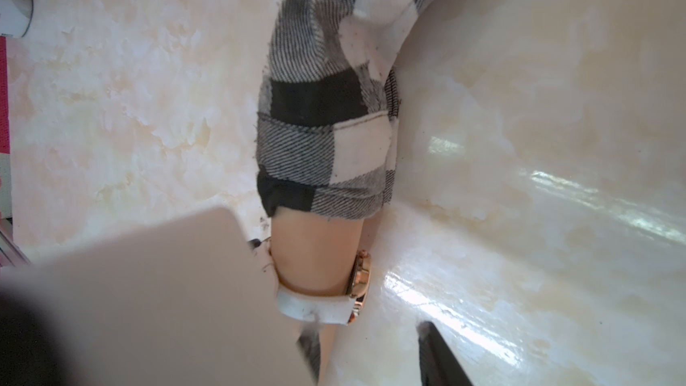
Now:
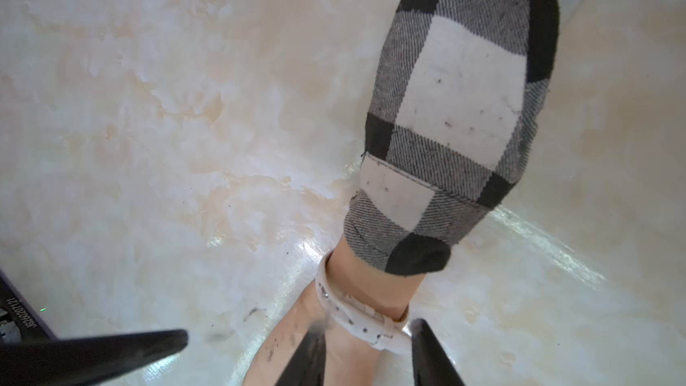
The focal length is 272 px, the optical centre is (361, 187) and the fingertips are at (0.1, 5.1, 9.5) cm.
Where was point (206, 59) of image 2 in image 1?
[188, 90]
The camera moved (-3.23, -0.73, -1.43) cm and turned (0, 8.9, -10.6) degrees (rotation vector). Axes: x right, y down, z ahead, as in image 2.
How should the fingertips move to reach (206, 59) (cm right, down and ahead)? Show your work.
Same point in image 1: (188, 90)
Lens distortion: small
Without the rotation = (188, 90) rotated by (0, -8.9, 10.6) degrees = (146, 41)
Disparity in x = 146 - 206 = -60 px
Pixels from centre = 146 - 361 = -215 px
Depth = (focal length · move right - pixels from centre · move ahead) / disparity = (272 · (-3.23) - (-215) · (-1.43)) / (-60) = (-878.56 - 307.45) / (-60) = -1186.01 / (-60) = 19.8 cm
Right of the camera ≈ -11.4 cm
Down from the camera ≈ -8.7 cm
Offset = (right, down, depth) - fingertips = (-11.4, -8.7, 19.8) - (0.1, 5.1, 9.5) = (-11.5, -13.8, 10.3) cm
Between the fingers? no
